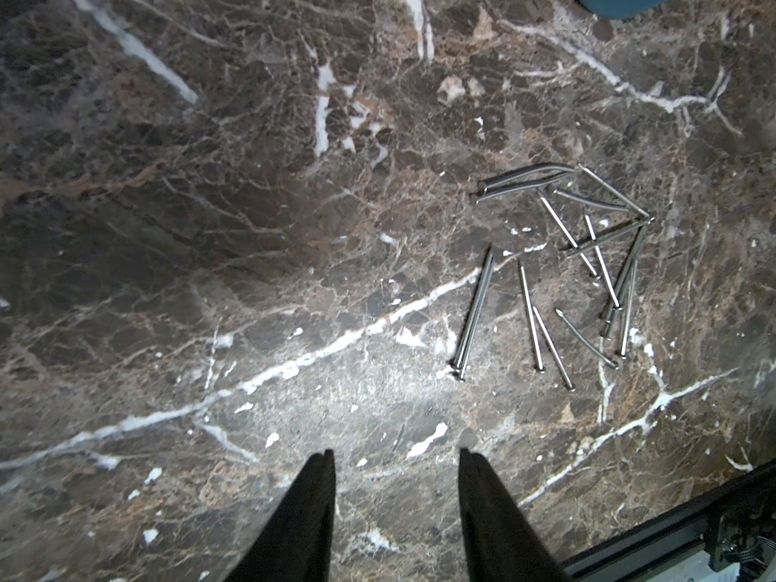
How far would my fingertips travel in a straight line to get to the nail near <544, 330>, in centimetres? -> 16.2 centimetres
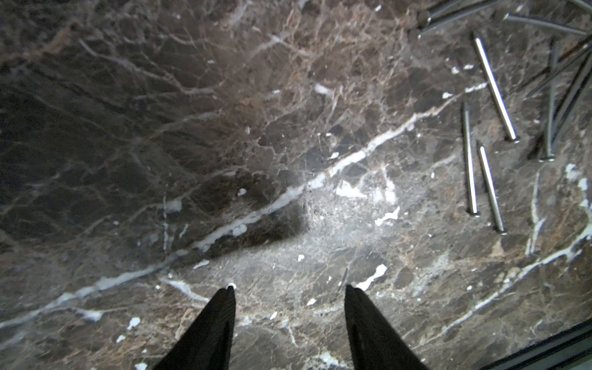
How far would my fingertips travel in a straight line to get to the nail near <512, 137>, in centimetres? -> 17.1 centimetres
